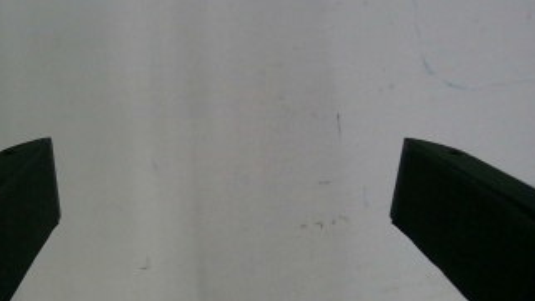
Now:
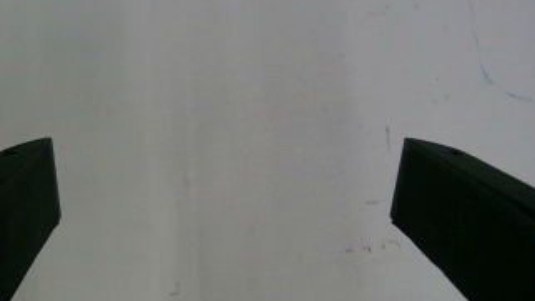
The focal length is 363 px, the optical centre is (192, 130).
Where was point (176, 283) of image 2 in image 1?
[147, 258]
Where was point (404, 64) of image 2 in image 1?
[354, 56]
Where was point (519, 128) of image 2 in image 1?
[455, 114]
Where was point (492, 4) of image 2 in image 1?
[434, 0]
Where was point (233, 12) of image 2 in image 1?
[196, 9]
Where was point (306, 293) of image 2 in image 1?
[264, 265]
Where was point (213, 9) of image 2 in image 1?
[178, 6]
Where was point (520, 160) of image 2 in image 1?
[456, 143]
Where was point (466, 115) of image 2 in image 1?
[409, 103]
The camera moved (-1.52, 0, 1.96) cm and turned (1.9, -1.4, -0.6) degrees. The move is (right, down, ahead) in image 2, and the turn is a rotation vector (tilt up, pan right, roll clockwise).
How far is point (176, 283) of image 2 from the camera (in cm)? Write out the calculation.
Match in image 1: (147, 258)
Lens distortion: small
Without the rotation = (147, 258) rotated by (-1.9, 1.4, 0.6) degrees = (154, 271)
Shift in x = 154 - 176 = -22 px
Pixels from centre = 154 - 192 = -38 px
Depth = (focal length * move right - pixels from centre * move ahead) / shift = (363 * (-1.52) - (-38) * 1.96) / (-22) = (-551.76 - (-74.48)) / (-22) = -477.28 / (-22) = 21.7 cm
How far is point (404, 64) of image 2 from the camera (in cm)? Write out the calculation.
Match in image 1: (354, 56)
Lens distortion: small
Without the rotation = (354, 56) rotated by (-1.9, 1.4, 0.6) degrees = (364, 69)
Shift in x = 364 - 404 = -40 px
Pixels from centre = 364 - 192 = 172 px
Depth = (focal length * move right - pixels from centre * move ahead) / shift = (363 * (-1.52) - 172 * 1.96) / (-40) = (-551.76 - 337.12) / (-40) = -888.88 / (-40) = 22.2 cm
